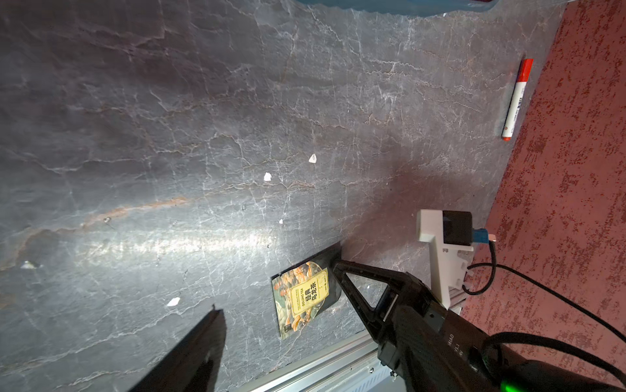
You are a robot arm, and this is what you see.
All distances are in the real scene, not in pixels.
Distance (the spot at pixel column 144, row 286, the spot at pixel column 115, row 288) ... 1.5 cm.
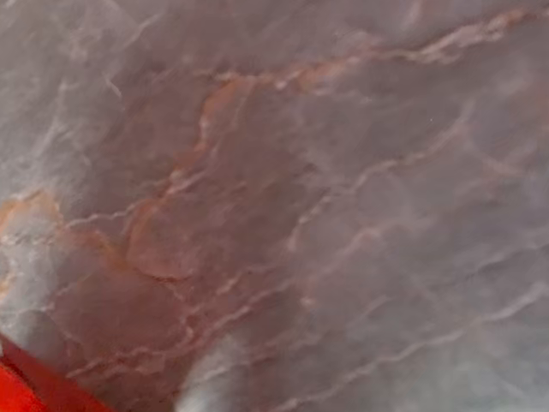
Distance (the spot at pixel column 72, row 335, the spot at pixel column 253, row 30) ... 6.4 cm.
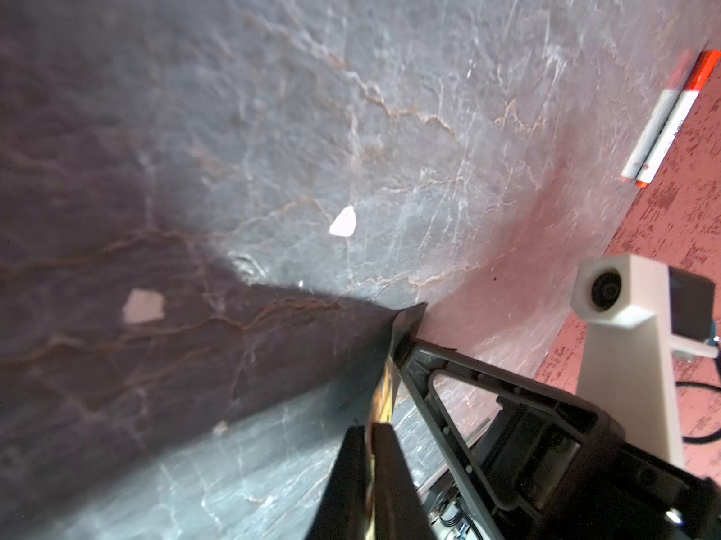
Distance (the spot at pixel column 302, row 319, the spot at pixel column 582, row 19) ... 16.2 cm.
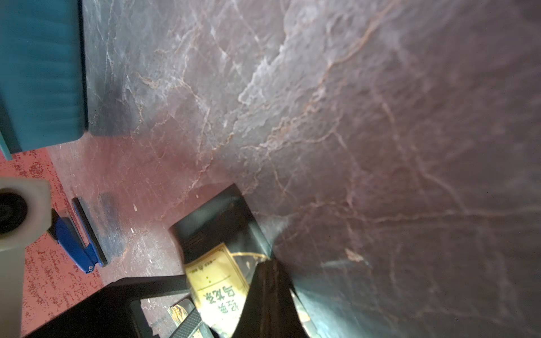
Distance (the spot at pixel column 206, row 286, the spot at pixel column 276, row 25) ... 12.6 cm.
